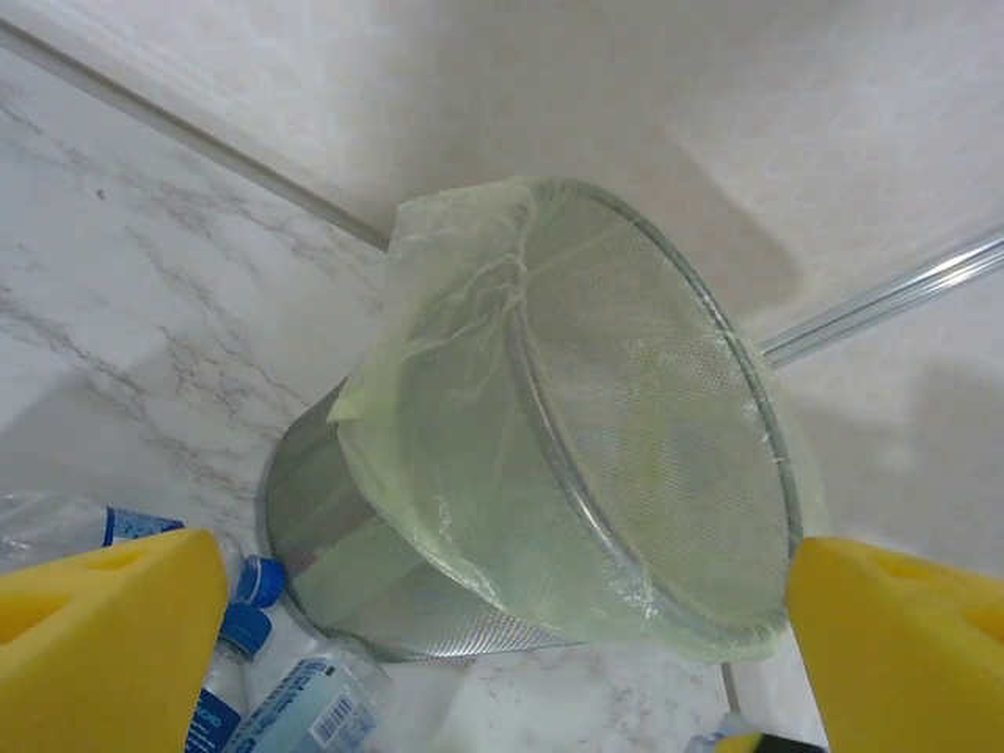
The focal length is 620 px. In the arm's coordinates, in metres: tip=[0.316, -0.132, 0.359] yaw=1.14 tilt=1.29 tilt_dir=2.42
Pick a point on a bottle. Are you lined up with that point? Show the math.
Bottle: at (221, 709)
Spot straight below the gripper: (0, 741)
Offset right in the image ~ 0.078 m
Offset up in the image ~ 0.016 m
Image right, in the arm's axes = (cos(yaw), sin(yaw)) = (cos(1.14), sin(1.14)) = (0.418, 0.909)
Image up, in the arm's axes = (-sin(yaw), cos(yaw)) = (-0.909, 0.418)
Move = offset right * image right + offset up * image up = 0.078 * (0.418, 0.909) + 0.016 * (-0.909, 0.418) = (0.018, 0.078) m
Target = tip + move = (0.316, -0.132) + (0.018, 0.078) = (0.334, -0.054) m
Distance to move = sqrt(0.018**2 + 0.078**2) = 0.080 m
Lined up (within 0.02 m)? 0.080 >= 0.02, so no
